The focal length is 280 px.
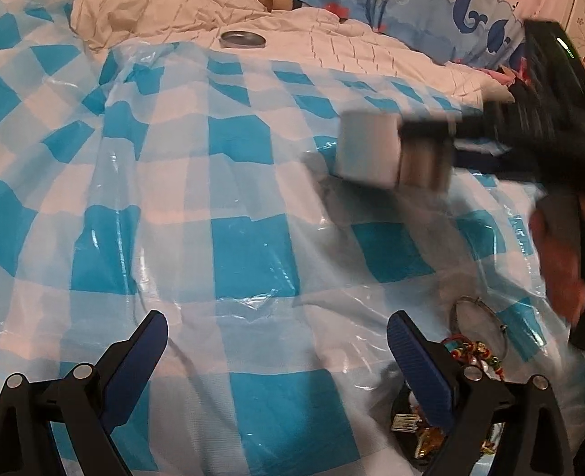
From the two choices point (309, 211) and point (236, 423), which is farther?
point (309, 211)

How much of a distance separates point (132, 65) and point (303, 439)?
0.375 meters

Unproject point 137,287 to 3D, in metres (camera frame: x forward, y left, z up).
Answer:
(0.140, 0.089, -0.029)

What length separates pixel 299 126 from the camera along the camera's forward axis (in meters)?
0.284

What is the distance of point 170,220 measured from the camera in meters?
0.170

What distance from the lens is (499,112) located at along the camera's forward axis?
0.092 meters

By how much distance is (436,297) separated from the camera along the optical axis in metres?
0.189

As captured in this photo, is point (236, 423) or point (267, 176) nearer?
point (236, 423)

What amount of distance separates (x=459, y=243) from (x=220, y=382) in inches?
8.93

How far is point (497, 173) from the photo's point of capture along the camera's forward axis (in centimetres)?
18.9

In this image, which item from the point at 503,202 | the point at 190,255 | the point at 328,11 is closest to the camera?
the point at 190,255

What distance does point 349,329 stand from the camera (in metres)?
0.164

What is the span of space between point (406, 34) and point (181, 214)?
1057 millimetres

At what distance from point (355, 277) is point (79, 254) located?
181 millimetres

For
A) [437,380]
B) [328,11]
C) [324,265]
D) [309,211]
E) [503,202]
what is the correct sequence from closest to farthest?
[437,380] < [324,265] < [309,211] < [503,202] < [328,11]

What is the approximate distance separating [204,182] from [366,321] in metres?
0.148

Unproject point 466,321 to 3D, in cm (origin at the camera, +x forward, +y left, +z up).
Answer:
(18.1, -13.8, -6.6)

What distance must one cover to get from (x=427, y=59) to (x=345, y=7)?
0.342 m

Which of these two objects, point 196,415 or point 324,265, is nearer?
point 196,415

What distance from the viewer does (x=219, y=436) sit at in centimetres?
9.7

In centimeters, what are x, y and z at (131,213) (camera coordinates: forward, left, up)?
(15.4, 10.2, 1.6)

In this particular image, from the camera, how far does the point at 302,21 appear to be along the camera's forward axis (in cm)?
62.7

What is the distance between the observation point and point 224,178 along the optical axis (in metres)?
0.196
